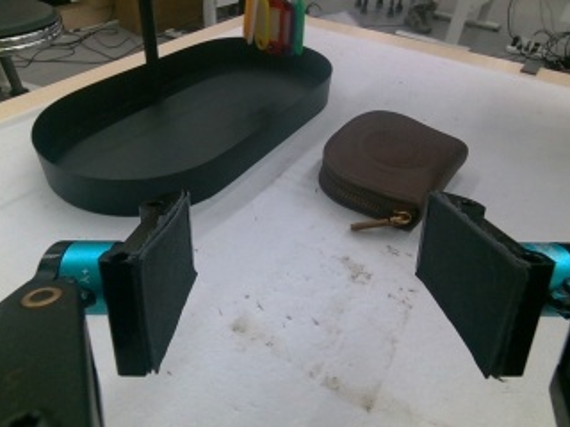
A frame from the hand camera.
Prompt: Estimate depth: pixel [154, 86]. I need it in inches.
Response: roughly 14 in

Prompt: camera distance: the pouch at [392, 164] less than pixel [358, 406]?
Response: nope

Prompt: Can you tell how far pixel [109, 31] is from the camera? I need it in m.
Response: roughly 2.17 m

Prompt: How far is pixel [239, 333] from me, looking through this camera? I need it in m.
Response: roughly 0.19 m

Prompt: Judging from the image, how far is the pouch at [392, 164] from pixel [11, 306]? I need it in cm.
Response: roughly 24 cm

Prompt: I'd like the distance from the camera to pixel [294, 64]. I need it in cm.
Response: roughly 43 cm

